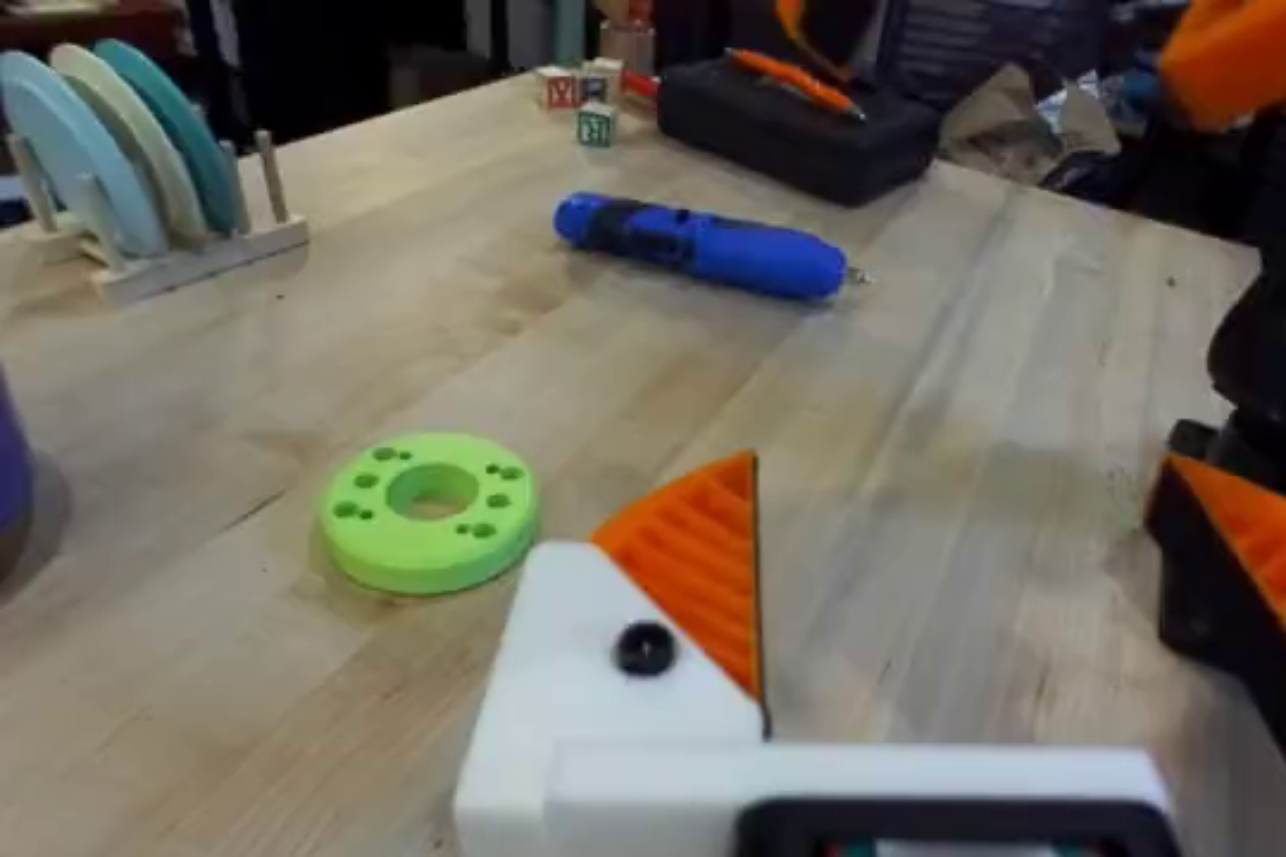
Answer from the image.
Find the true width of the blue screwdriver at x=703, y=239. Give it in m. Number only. 0.045
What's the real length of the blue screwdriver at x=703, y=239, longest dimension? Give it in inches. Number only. 8.3
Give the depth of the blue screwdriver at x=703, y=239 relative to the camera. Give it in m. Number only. 0.590
